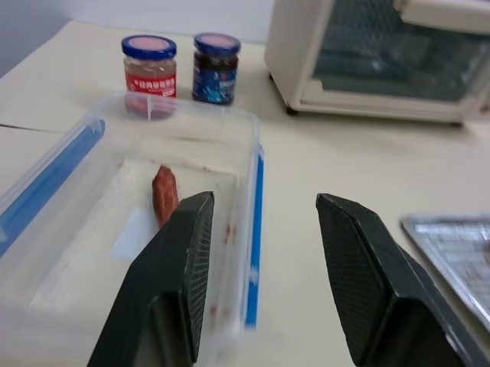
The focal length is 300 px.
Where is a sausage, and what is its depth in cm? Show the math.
Position in the image: (164, 185)
Edge pixels: (152, 197), (177, 194)
Size in the image = sqrt((177 - 152)^2 + (197 - 194)^2) = 25 px
Real size ≈ 2.0 cm
Depth = focal length * real size / size in the image = 300 * 2.0 / 25 = 24.0 cm
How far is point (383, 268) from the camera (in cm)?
6.2
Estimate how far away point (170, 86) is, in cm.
35.6
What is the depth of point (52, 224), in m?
0.209
